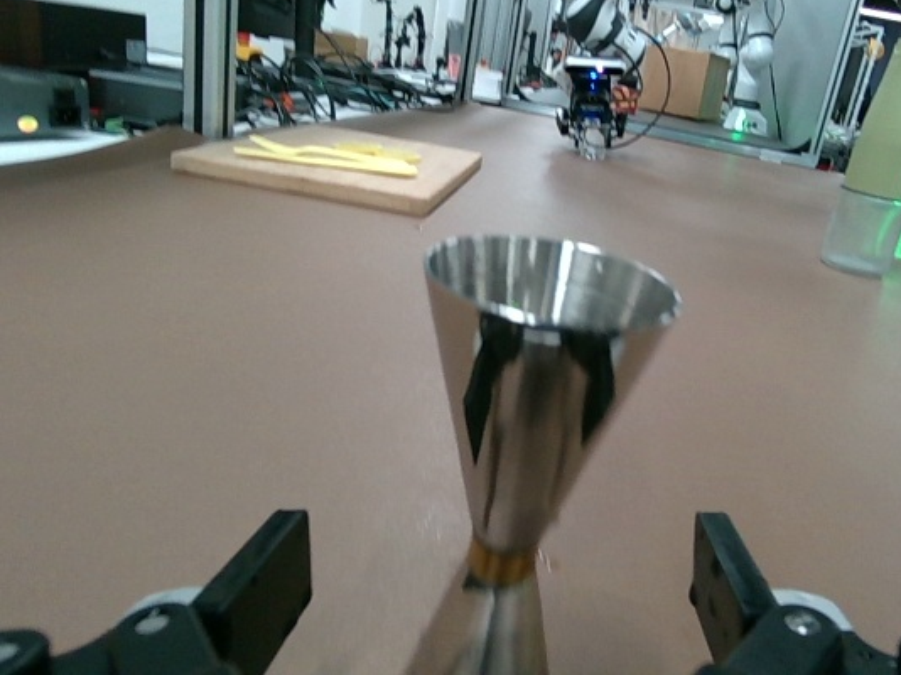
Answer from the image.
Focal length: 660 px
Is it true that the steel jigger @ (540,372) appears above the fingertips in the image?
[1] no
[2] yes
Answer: 2
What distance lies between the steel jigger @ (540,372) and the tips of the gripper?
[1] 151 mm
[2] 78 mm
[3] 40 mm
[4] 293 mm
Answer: 2
